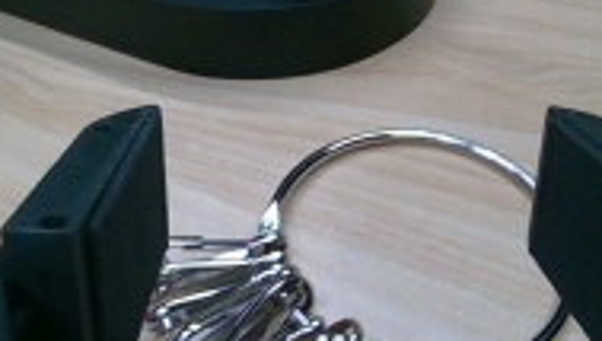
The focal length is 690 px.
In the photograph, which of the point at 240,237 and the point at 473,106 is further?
the point at 473,106

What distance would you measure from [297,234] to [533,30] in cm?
13.7

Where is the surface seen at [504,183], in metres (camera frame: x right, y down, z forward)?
(0.062, 0.004, 0.212)

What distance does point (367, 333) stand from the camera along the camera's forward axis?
177 mm

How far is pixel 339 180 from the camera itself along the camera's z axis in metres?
0.215

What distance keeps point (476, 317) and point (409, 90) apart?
93 millimetres

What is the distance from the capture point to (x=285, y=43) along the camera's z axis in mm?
242

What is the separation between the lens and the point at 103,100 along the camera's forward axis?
247 mm

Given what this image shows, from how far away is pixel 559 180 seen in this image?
0.094 m

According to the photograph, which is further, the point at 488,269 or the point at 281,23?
the point at 281,23

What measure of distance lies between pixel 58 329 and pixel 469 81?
202 mm

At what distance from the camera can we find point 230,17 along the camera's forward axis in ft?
0.769

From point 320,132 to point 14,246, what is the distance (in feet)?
0.548

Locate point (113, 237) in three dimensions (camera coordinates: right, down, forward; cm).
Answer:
(-2.0, 0.7, 7.5)

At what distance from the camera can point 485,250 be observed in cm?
19.4

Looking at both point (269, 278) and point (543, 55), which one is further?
point (543, 55)

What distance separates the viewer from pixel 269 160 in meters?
0.223

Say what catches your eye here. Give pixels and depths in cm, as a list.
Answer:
- clips (250, 333): 16.5 cm
